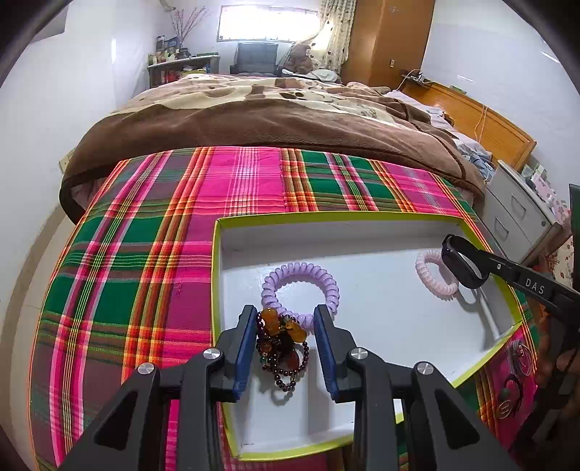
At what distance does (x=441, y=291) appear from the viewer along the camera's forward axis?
16.8 centimetres

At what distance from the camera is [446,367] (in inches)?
4.98

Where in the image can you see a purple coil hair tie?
(300, 290)

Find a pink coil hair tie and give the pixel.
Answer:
(435, 275)

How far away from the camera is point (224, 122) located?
0.53m

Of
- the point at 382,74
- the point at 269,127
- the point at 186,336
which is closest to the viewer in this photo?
the point at 186,336

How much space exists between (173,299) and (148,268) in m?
0.04

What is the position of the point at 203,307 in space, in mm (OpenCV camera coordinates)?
(-58, 38, 144)

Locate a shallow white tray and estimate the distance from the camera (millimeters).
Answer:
(362, 214), 181 millimeters

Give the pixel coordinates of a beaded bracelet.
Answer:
(281, 347)

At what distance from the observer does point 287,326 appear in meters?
0.12

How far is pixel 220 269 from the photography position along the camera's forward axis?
0.14 meters

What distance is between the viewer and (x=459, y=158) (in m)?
0.70

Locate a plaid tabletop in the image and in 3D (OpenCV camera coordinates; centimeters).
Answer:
[144,253], at (-12.2, 0.0, 16.3)

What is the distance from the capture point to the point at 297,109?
2.157 feet

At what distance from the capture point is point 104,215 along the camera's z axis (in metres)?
0.18

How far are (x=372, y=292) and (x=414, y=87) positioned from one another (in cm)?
229.8

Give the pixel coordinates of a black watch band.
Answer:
(463, 266)

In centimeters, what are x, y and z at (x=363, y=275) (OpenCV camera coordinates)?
(6.2, 1.8, 17.5)

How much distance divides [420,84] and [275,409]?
230.5cm

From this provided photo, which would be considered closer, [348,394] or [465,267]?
[348,394]
